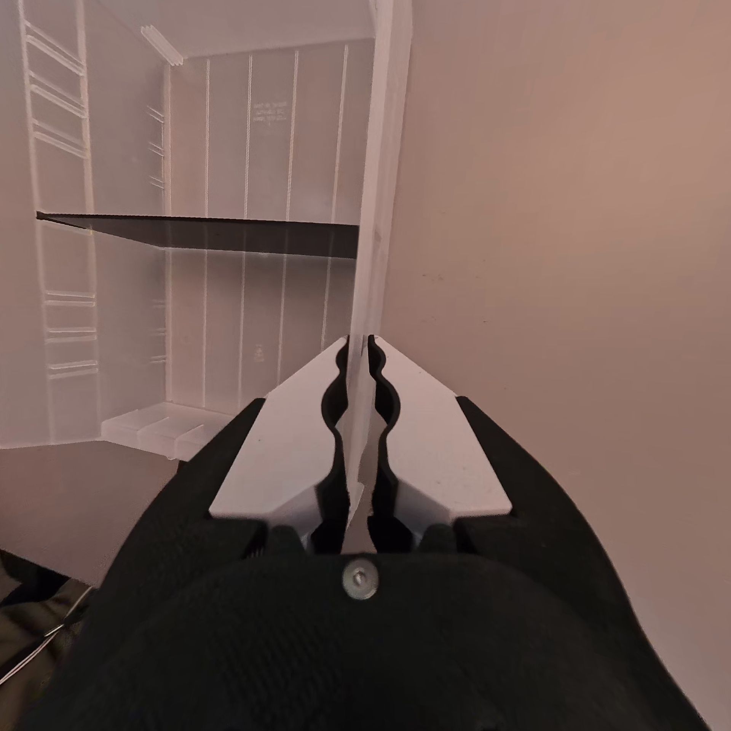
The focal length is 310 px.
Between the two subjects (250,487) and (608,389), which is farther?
(608,389)

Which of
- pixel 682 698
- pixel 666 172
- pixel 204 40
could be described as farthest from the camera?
pixel 204 40

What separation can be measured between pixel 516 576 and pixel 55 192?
0.287m

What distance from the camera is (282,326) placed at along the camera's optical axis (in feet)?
0.768

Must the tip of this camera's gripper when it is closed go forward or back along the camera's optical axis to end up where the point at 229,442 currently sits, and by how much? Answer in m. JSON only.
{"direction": "back", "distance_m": 0.073}

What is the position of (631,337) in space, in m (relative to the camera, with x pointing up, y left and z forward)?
(0.016, -0.156, 0.180)

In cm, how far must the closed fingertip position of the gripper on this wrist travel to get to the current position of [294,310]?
9.6

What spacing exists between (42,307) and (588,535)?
0.278 meters

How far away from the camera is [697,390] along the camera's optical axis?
6.92 inches

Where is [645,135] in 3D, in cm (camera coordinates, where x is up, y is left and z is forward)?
(12.4, -15.1, 16.6)

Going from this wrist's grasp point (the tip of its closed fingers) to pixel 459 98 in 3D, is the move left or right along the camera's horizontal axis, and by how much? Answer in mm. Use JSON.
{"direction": "right", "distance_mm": 58}

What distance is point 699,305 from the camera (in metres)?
0.170

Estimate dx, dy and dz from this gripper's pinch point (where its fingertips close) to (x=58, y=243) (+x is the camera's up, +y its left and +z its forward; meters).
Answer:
(0.063, 0.187, 0.035)

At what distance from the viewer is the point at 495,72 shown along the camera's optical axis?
17.9cm

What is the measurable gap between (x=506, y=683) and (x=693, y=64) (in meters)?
0.273

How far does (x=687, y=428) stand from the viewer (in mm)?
180

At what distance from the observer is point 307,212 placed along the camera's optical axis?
217mm

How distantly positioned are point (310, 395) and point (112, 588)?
60mm

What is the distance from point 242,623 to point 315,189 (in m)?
0.233

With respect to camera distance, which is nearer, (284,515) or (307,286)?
(284,515)

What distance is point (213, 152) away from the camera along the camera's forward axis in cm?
22.7

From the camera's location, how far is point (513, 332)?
0.196m

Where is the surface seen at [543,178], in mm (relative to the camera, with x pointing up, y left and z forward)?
(110, -105, 180)

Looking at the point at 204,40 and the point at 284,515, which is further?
the point at 204,40

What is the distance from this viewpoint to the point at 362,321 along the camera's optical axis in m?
0.136

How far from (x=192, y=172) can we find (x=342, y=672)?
0.298m

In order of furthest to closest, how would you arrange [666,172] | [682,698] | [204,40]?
1. [204,40]
2. [666,172]
3. [682,698]
